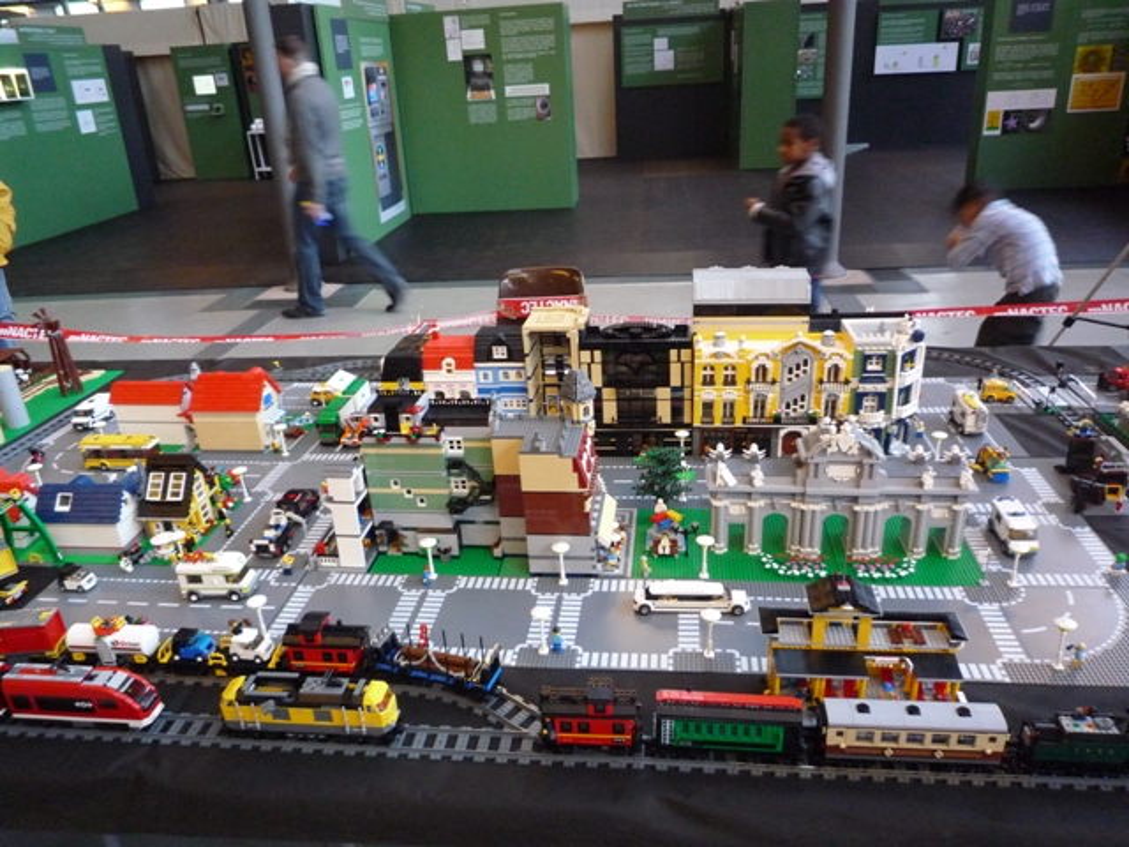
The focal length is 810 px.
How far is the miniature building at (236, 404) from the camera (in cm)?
218.5
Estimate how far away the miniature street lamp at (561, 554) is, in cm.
152.3
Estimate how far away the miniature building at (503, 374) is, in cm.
205.8
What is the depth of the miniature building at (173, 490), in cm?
179.0
